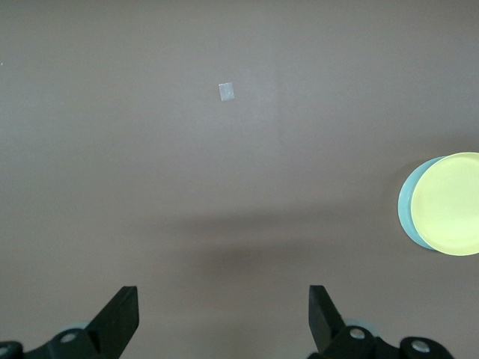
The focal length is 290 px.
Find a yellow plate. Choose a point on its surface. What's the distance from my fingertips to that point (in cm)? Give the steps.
Where the fingertips would meet: pixel (223, 292), depth ≈ 16.4 cm
Yellow plate: pixel (444, 200), depth ≈ 52.5 cm
Ahead = object depth - fingertip depth = 52.5 - 16.4 = 36.1 cm
Right of the fingertips ≈ 38.1 cm
Down from the fingertips ≈ -3.1 cm
Distance = sqrt(ahead^2 + right^2 + down^2) = sqrt(36.1^2 + 38.1^2 + (-3.1)^2) = 52.6 cm
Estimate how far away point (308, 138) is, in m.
0.536
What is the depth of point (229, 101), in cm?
53.1
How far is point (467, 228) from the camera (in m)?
0.530
